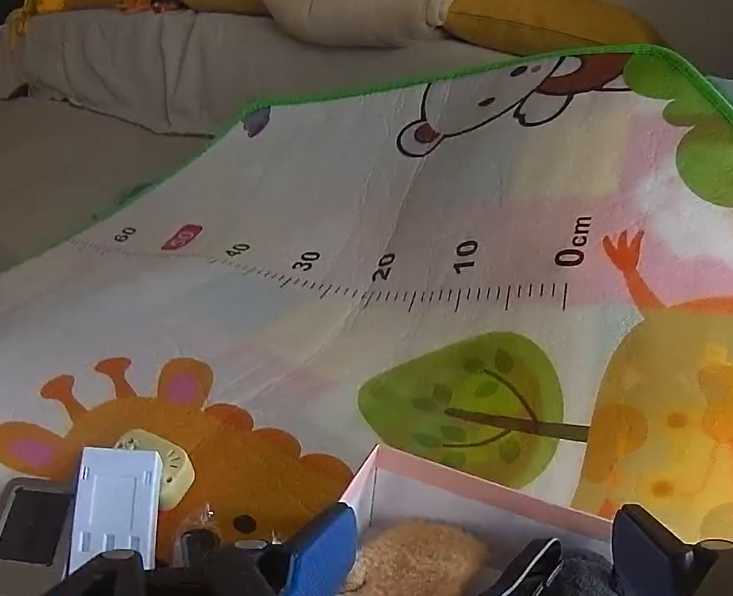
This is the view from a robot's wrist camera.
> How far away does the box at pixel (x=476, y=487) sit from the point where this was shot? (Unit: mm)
294 millimetres
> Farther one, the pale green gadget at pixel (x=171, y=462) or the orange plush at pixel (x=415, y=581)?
The pale green gadget
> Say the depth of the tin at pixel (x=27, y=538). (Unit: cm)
28.9 centimetres
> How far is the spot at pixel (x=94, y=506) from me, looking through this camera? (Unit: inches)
11.8 inches
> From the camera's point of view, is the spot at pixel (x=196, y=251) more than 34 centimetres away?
Yep
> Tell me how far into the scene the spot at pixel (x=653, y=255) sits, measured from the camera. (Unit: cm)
39.4 centimetres
